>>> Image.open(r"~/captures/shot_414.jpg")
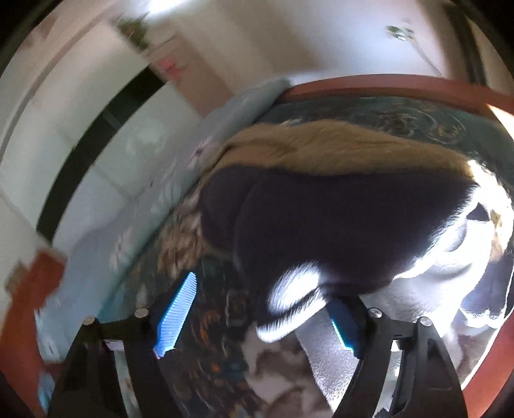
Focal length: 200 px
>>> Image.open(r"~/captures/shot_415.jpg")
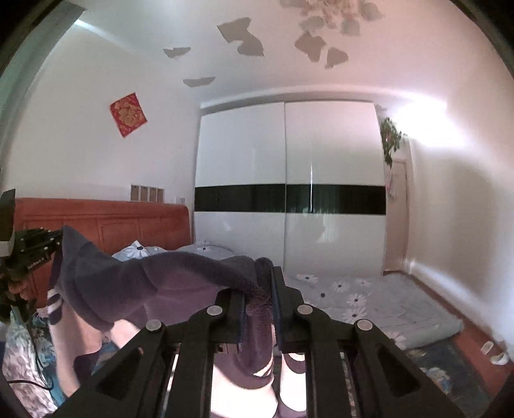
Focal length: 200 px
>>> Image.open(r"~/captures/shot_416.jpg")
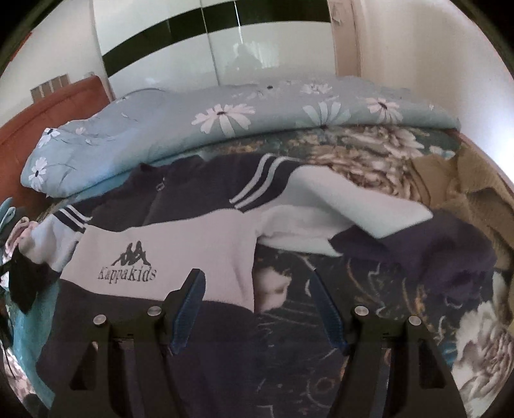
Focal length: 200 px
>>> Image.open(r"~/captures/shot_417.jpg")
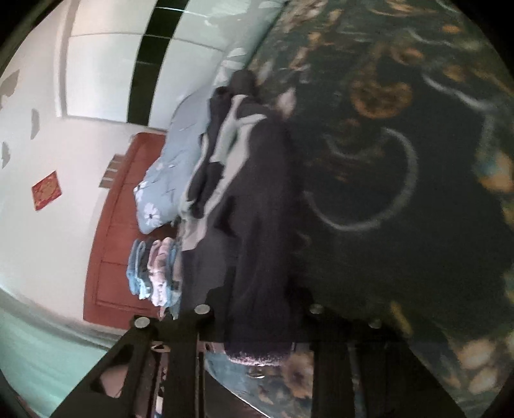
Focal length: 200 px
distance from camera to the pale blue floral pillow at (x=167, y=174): 1075 millimetres
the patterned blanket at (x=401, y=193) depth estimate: 68 millimetres
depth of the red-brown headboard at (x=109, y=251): 1047 millimetres
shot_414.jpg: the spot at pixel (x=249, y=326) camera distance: 201 millimetres
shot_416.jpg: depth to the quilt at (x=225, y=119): 455 millimetres
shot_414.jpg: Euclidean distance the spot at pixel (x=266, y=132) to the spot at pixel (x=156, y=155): 1749 millimetres
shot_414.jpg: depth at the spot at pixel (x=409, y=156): 79 millimetres
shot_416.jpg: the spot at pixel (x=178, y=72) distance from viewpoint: 1242 millimetres
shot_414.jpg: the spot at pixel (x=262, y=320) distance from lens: 90 millimetres
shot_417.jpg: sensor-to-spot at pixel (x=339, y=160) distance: 105 millimetres
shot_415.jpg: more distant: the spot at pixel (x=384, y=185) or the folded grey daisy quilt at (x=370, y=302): The spot at pixel (x=384, y=185)
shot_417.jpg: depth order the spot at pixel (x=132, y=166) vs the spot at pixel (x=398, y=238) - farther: The spot at pixel (x=132, y=166)
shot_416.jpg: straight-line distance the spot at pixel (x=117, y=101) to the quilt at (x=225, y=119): 1200 millimetres
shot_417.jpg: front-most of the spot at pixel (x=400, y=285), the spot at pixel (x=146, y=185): The spot at pixel (x=400, y=285)
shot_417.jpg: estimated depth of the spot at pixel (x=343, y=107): 102 millimetres
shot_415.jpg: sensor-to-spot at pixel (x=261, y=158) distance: 2003 millimetres
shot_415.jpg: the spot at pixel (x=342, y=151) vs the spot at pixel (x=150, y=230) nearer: The spot at pixel (x=150, y=230)
